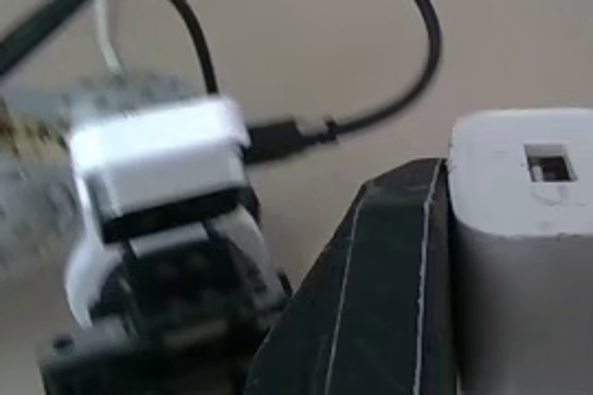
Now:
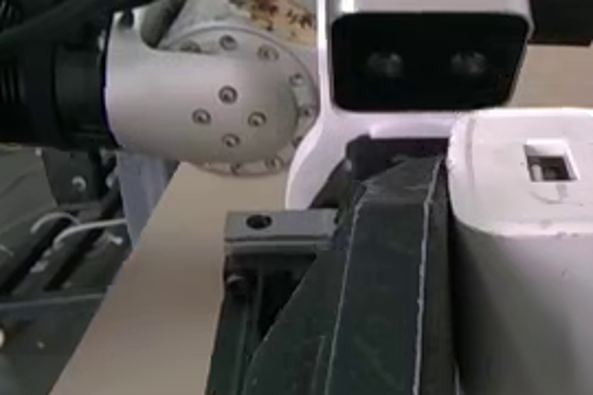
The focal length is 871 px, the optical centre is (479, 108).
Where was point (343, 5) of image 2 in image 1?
[101, 189]
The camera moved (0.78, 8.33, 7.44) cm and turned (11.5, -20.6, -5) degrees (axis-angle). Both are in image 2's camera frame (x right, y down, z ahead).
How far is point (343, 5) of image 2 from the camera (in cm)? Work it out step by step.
Same point in image 1: (101, 189)
Lens distortion: small
With the camera's turn undone = (101, 189) rotated by (-11.5, 20.6, 5) degrees = (417, 339)
Disparity in y = 339 - 5 = 334 px
Pixels from centre = 339 - 108 = 231 px
Depth = (focal length · move down - pixels from centre · move ahead) / disparity = (871 · 8.33 - 231 · 7.44) / 334 = (7255.43 - 1718.64) / 334 = 5536.79 / 334 = 16.6 cm
